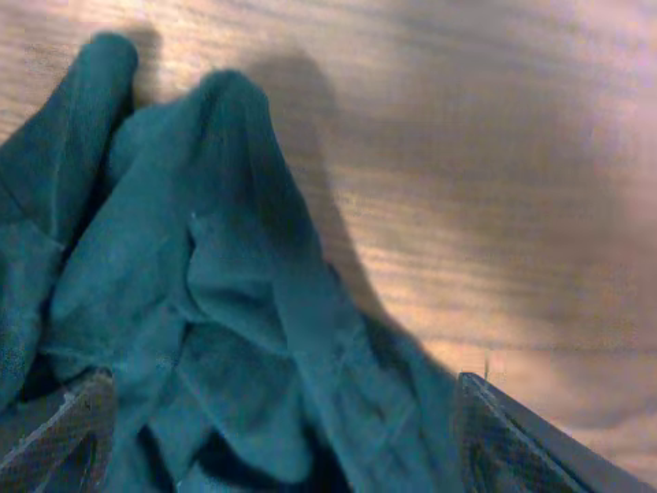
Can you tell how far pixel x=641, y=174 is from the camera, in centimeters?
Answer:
Maybe 25.3 centimeters.
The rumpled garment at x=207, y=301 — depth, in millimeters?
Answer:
186 millimeters.
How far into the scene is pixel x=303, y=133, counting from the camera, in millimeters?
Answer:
About 226 millimeters.
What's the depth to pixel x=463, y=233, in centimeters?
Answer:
23.7 centimeters, roughly.
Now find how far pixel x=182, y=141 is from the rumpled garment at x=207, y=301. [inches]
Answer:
roughly 2.7 inches
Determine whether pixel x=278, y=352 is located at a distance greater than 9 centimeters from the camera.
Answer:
yes
